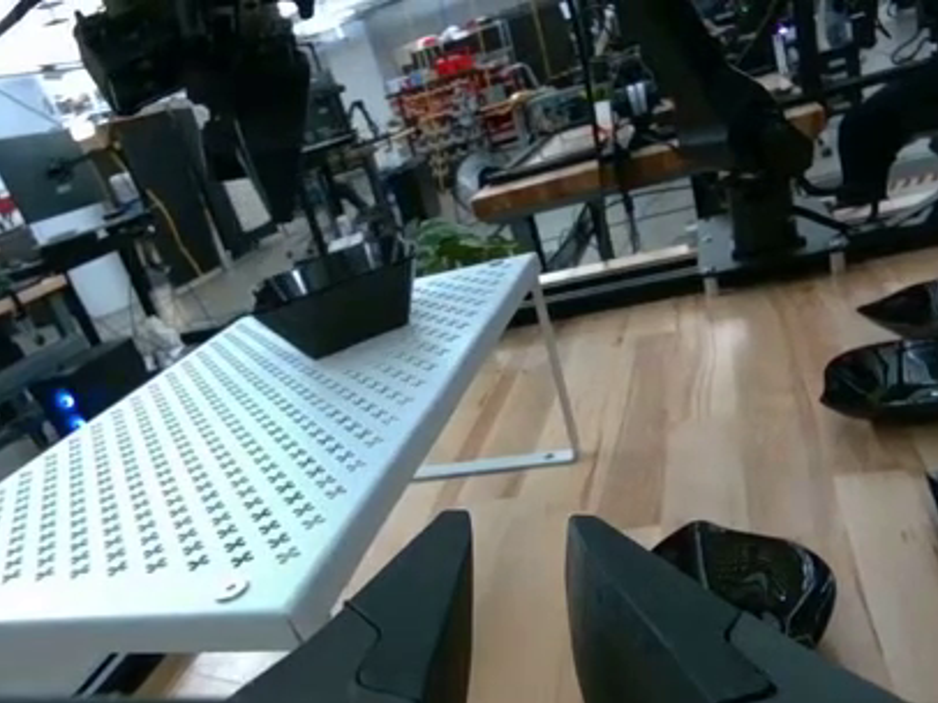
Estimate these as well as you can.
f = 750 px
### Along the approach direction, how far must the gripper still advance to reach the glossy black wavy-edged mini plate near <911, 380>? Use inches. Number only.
12.1

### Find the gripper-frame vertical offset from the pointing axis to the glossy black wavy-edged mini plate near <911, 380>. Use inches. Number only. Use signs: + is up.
-2.6

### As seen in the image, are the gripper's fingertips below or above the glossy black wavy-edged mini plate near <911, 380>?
below

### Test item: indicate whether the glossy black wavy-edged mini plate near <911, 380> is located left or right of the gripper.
right

